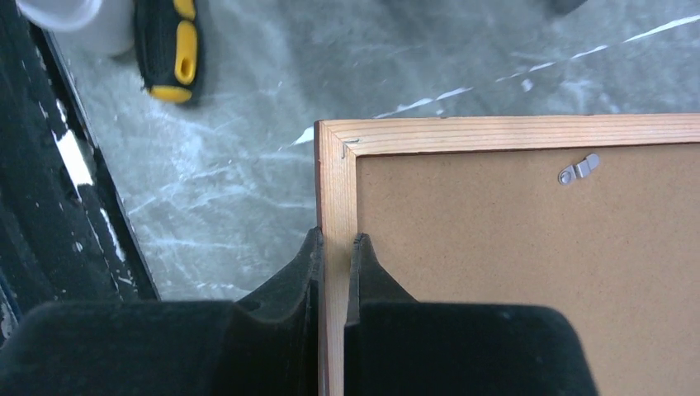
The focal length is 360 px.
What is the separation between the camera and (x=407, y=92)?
218 millimetres

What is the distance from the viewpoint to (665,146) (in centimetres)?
18.1

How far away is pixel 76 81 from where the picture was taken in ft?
0.63

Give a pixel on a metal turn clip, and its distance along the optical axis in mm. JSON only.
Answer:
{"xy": [578, 169], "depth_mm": 172}

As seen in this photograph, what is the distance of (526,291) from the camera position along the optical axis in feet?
0.57

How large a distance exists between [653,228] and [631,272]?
2.6 cm

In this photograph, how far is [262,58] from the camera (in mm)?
204

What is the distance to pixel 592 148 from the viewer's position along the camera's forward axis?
0.566ft

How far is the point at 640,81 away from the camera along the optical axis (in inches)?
9.43

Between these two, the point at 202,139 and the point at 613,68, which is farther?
the point at 613,68

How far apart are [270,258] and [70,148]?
0.12m

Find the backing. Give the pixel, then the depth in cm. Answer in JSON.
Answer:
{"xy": [512, 272], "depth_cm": 17.2}

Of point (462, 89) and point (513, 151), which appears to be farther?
point (462, 89)

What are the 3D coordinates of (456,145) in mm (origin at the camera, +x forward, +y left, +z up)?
(146, -41, 21)

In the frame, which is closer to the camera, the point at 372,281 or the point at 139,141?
the point at 372,281

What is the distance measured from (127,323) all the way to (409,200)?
132 mm

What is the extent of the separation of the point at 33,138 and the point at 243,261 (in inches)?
5.10

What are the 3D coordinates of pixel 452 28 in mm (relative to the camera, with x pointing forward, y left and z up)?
(218, -59, 103)

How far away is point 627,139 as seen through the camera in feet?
0.54
